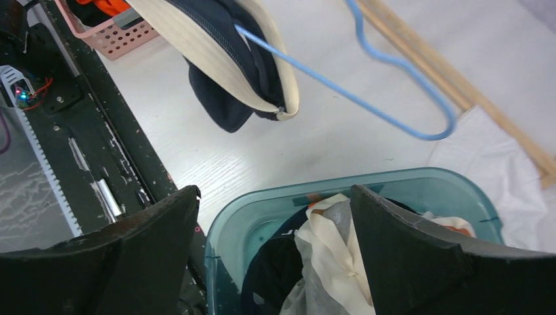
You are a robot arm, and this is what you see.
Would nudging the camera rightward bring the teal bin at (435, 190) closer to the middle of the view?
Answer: Yes.
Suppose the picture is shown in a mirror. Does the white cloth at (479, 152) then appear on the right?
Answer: No.
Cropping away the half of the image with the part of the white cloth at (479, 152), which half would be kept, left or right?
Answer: Left.
